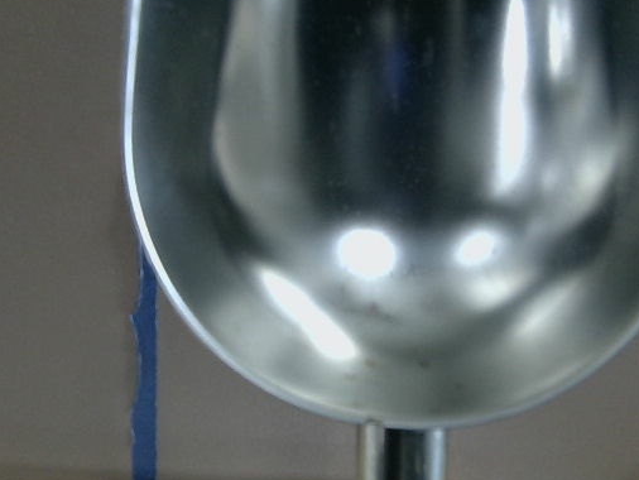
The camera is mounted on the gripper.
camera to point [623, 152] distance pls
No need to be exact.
5 in
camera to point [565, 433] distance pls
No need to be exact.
10 in
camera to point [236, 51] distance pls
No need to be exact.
5 in
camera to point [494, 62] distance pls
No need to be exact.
5 in
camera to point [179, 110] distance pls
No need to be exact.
5 in
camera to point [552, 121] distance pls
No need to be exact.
5 in
